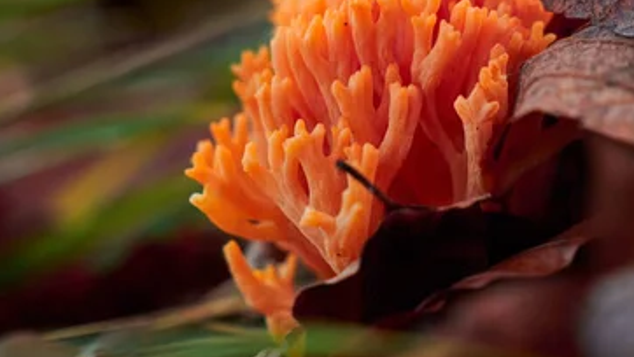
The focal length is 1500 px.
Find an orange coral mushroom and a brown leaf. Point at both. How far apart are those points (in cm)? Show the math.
Orange coral mushroom: pixel (366, 98), depth: about 26.0 cm
Brown leaf: pixel (428, 261), depth: about 24.9 cm
Gap in the image plane: about 3.0 cm
Depth gap = 26.0 - 24.9 = 1.1 cm
Straight-line distance = sqrt(gap in the image plane^2 + depth gap^2) = sqrt(3.0^2 + 1.1^2) = 3.2 cm
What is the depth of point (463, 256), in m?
0.250
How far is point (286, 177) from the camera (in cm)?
26.5
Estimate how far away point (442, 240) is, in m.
0.250
